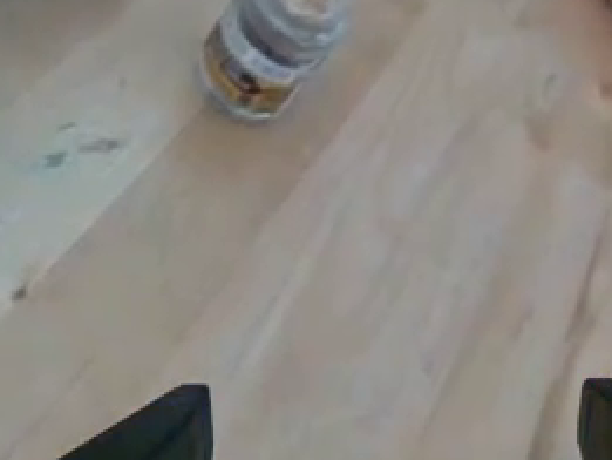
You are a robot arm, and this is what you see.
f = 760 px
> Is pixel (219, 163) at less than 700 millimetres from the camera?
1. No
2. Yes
2
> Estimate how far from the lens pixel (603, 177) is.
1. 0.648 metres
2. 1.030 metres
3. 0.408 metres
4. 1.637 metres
3
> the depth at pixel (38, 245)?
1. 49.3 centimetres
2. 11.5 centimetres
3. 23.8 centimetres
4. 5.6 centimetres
3
